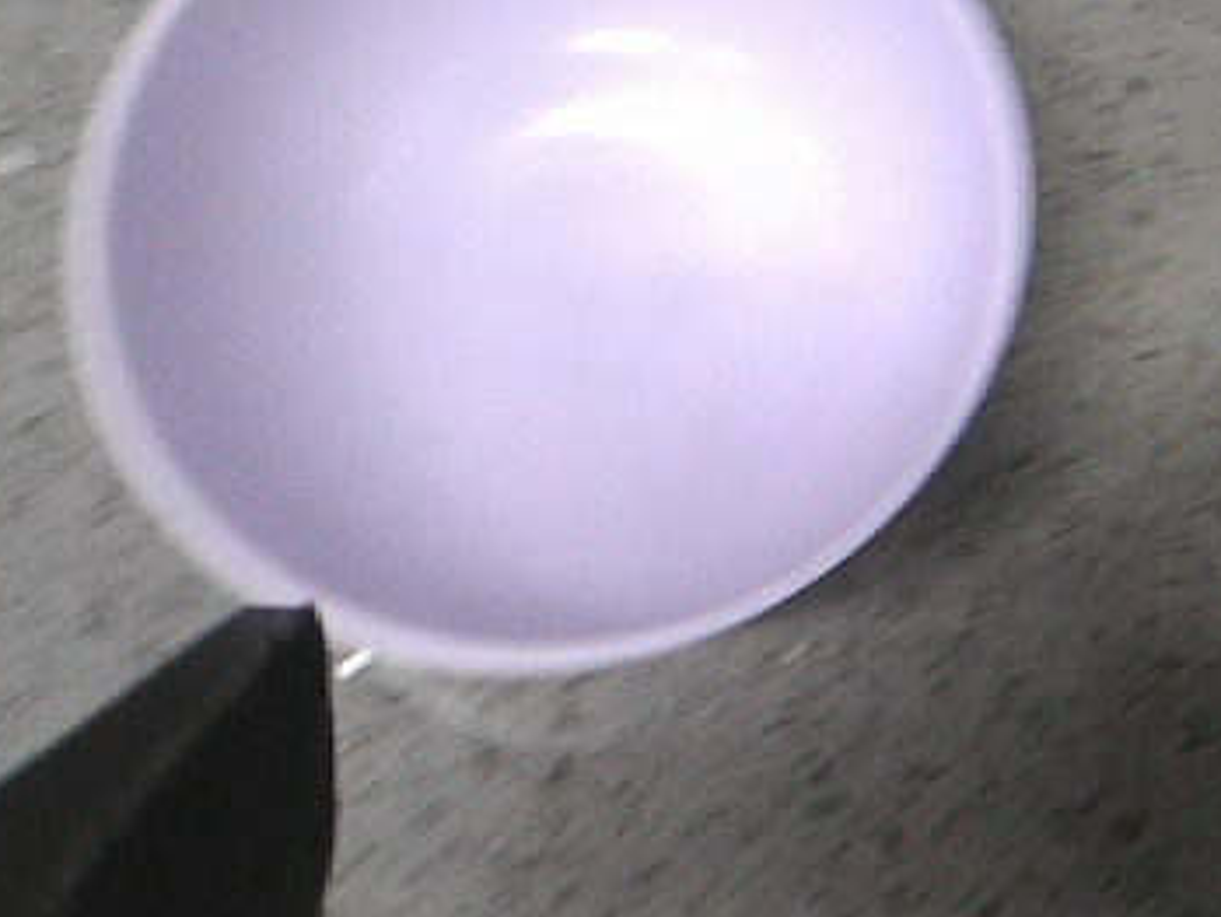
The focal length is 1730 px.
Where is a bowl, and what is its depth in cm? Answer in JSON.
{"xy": [551, 222], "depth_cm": 29.5}
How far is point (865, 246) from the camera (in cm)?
28.1
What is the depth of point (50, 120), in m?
0.31
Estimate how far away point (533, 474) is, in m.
0.28
